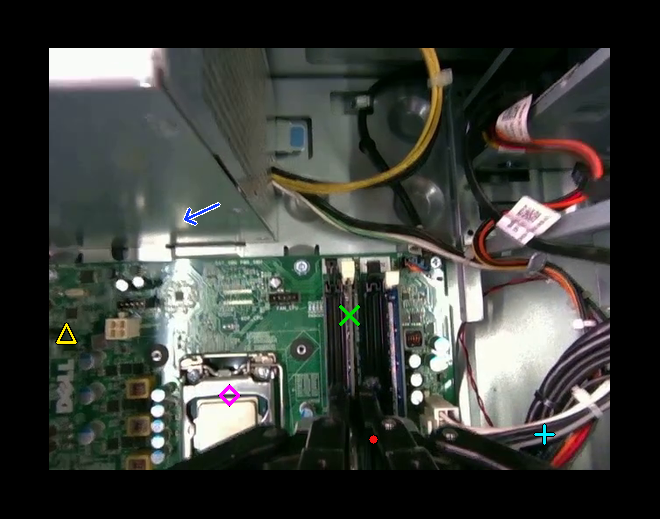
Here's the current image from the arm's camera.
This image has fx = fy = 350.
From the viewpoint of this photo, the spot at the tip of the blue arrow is 0.134 metres away.
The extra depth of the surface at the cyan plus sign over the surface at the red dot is 0.030 metres.
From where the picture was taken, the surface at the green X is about 0.180 metres away.
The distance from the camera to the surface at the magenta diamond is 0.175 metres.
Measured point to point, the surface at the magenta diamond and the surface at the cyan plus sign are 0.141 metres apart.
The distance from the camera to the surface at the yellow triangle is 0.179 metres.
